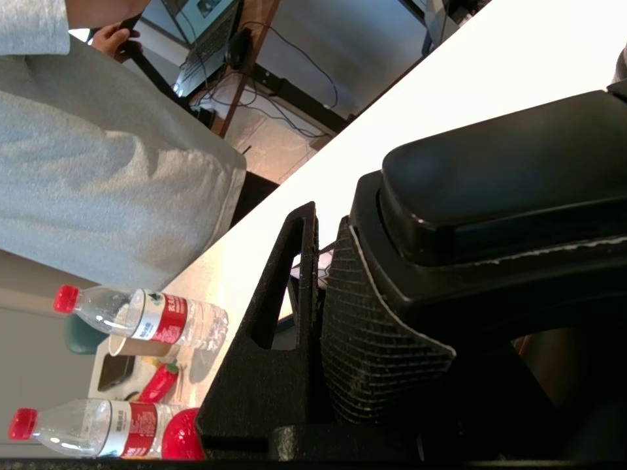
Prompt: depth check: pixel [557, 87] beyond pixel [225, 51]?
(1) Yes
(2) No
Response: 2

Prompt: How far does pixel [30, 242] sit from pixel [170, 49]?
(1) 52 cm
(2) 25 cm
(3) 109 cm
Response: 3

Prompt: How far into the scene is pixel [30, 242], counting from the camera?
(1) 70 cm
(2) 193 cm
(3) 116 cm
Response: 1

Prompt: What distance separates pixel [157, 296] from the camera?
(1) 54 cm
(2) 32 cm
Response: 1

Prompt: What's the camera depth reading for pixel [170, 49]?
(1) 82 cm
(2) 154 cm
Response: 2

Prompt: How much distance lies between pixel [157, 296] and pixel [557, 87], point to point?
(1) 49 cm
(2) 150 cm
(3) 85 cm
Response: 1

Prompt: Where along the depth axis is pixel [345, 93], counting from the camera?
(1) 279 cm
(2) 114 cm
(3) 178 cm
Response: 3

